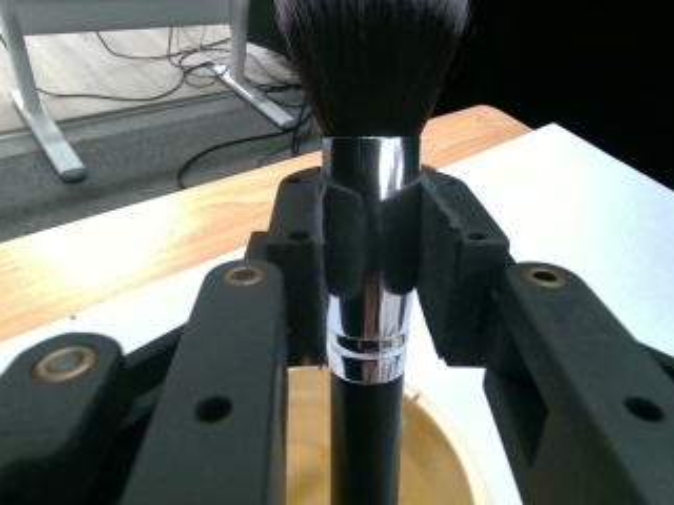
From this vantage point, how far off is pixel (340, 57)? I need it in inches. 3.5
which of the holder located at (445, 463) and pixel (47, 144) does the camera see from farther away pixel (47, 144)
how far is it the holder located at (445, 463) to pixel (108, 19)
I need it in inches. 65.6
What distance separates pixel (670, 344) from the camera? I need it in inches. 13.1
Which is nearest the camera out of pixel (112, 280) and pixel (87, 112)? pixel (112, 280)
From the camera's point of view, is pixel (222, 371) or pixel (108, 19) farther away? pixel (108, 19)
